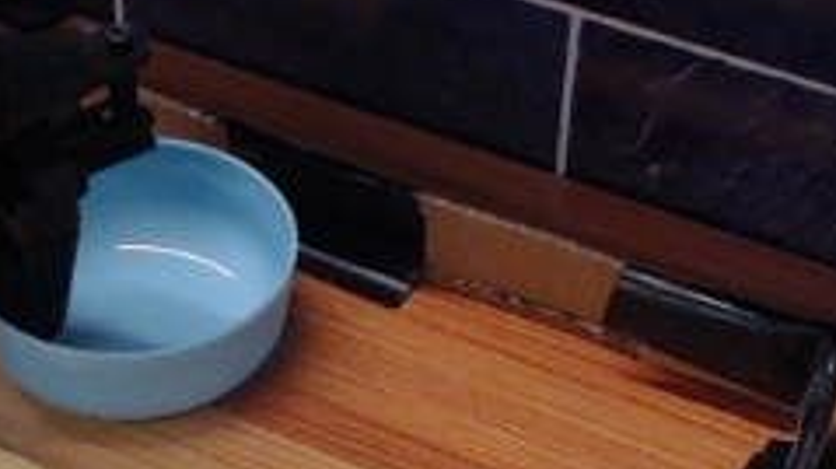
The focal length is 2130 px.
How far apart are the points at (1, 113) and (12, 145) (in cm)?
1.5
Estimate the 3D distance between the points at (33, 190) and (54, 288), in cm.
3.0
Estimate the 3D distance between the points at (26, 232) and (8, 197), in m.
0.008
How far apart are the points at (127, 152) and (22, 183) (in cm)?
2.9
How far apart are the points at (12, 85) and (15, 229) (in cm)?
3.2
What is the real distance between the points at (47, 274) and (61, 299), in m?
0.010
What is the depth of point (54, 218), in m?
0.446
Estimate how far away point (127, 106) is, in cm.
45.1
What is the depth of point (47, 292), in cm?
46.2
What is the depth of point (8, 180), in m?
0.441
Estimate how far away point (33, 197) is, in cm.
43.8
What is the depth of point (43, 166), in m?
0.438
